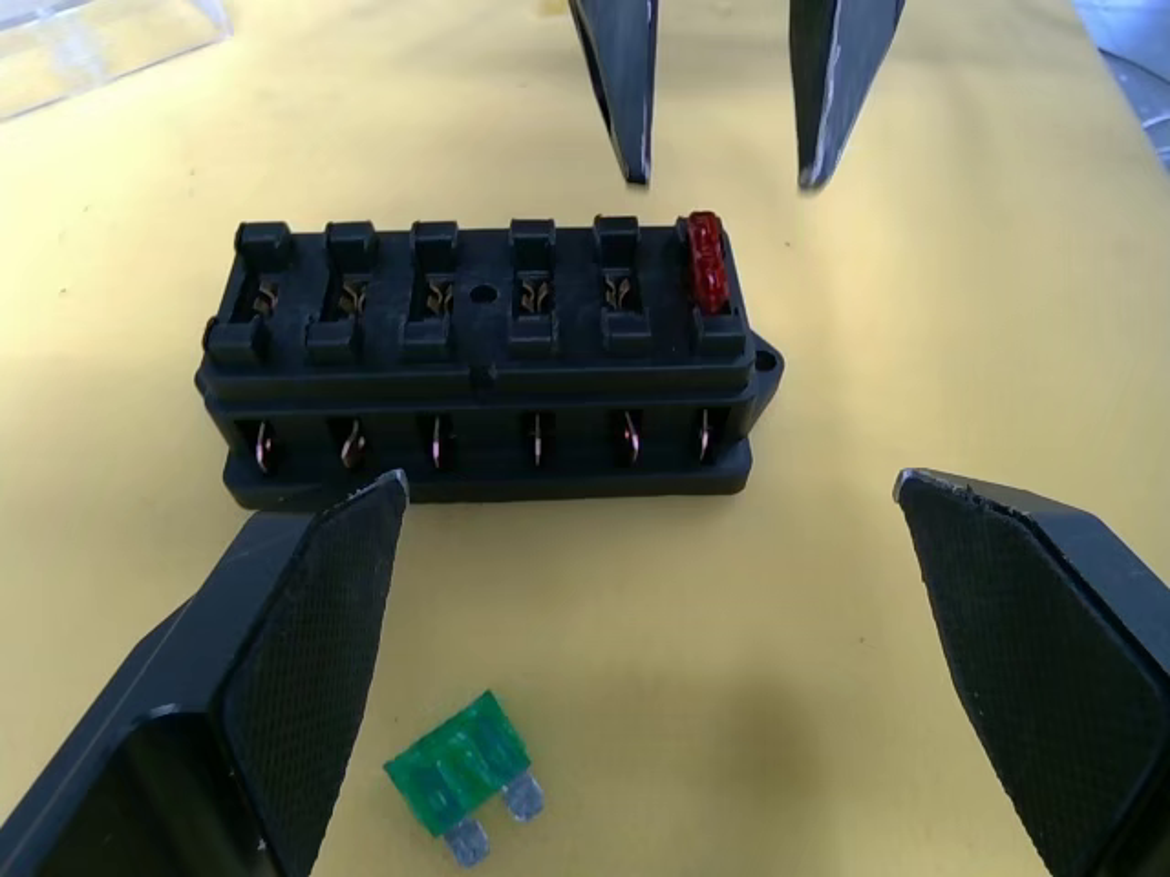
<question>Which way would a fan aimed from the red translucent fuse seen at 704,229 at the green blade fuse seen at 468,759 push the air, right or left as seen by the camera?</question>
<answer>left</answer>
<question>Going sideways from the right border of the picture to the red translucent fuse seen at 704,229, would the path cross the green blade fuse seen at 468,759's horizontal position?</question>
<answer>no</answer>
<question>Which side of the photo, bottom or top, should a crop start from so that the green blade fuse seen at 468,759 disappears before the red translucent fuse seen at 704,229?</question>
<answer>bottom</answer>
